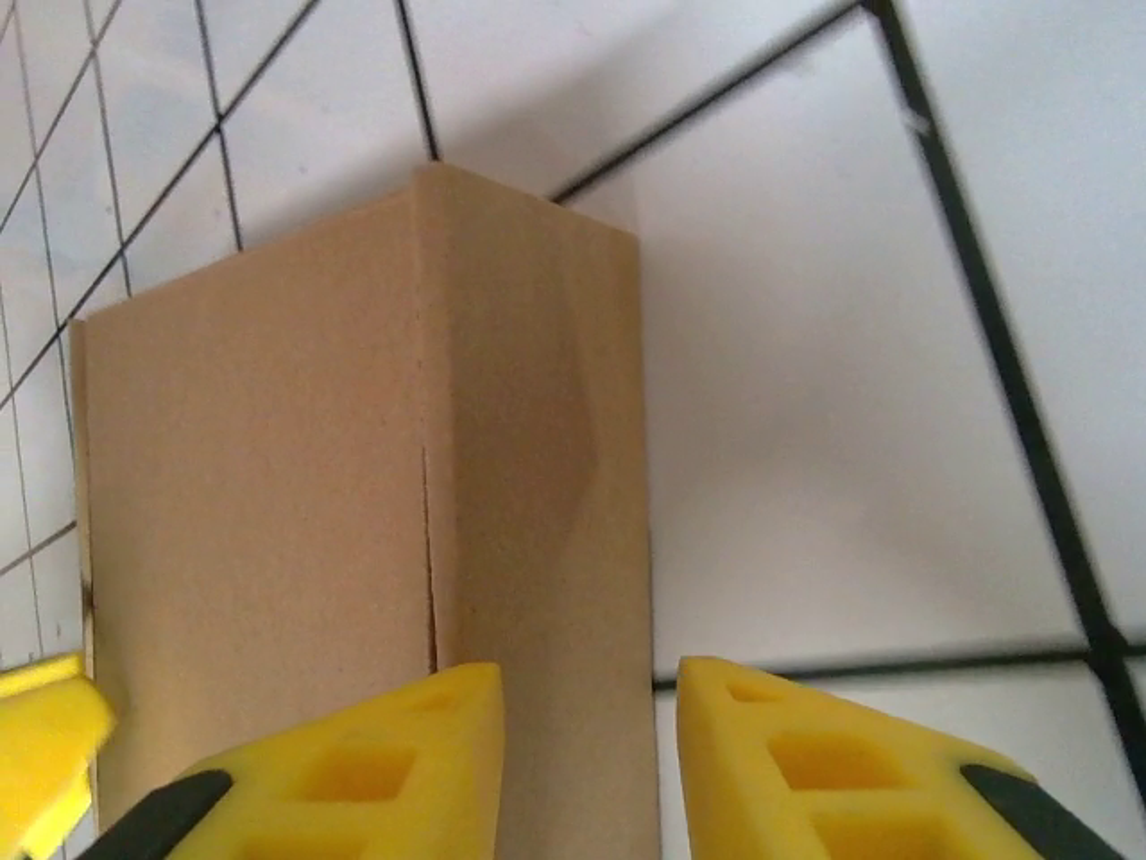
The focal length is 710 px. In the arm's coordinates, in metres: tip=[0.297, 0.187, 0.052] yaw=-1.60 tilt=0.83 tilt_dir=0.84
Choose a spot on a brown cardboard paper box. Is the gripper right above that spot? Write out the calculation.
Brown cardboard paper box: at (364, 434)
Spot straight below the gripper: (739, 635)
Gap right in the picture ~ -0.042 m
Gap up in the picture ~ 0.036 m
Picture right, in the arm's axes = (cos(yaw), sin(yaw)) = (cos(-1.60), sin(-1.60)) = (-0.029, -1.000)
Picture up, in the arm's axes = (-sin(yaw), cos(yaw)) = (1.000, -0.029)
Move = gap right * picture right + gap up * picture up = -0.042 * (-0.029, -1.000) + 0.036 * (1.000, -0.029) = (0.037, 0.041) m
New position = tip + move = (0.297, 0.187) + (0.037, 0.041) = (0.334, 0.228) m
Length of the move = sqrt(0.037**2 + 0.041**2) = 0.055 m
Lined up (within 0.02 m)? 0.055 >= 0.02, so no
